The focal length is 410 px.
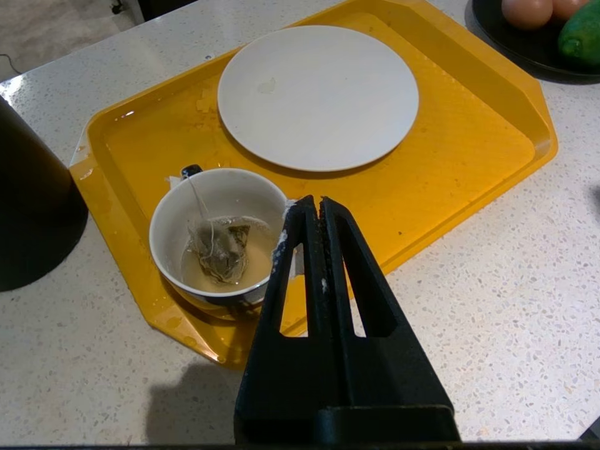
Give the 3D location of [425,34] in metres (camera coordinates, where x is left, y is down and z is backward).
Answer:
(-0.143, -0.218, -0.474)

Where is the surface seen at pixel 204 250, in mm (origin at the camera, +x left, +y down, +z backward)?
(70, 19, -299)

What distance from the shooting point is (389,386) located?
0.255ft

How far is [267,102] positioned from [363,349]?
0.375 metres

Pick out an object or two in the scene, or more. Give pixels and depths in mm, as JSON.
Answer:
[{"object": "tea bag", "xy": [220, 246], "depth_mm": 299}]

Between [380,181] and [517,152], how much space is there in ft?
0.473

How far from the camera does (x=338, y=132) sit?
1.336 ft

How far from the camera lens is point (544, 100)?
41.5 centimetres

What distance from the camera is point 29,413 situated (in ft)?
0.927

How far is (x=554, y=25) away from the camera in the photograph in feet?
1.600

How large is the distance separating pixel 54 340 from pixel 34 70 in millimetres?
322

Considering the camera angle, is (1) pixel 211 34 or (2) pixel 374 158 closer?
(2) pixel 374 158

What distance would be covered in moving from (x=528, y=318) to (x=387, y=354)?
0.302 metres

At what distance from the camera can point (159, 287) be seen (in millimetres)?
301

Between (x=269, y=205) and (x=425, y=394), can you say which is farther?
(x=269, y=205)

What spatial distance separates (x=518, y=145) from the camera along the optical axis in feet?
1.369

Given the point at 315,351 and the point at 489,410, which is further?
the point at 489,410

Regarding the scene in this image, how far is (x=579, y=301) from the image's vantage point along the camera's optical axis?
0.340 meters
